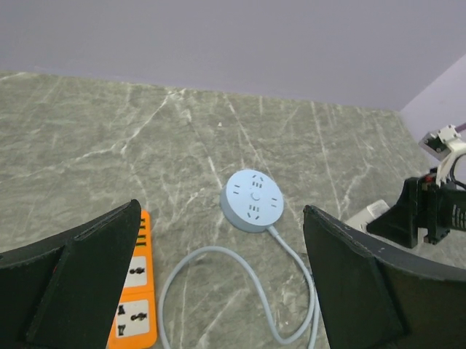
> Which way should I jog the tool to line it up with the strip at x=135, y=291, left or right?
Left
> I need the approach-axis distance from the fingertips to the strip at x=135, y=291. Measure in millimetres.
19 mm
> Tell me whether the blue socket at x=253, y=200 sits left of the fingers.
No
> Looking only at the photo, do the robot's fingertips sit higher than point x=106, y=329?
Yes
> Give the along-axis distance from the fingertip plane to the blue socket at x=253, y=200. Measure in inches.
6.9 in
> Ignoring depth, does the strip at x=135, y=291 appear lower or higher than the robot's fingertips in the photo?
Lower
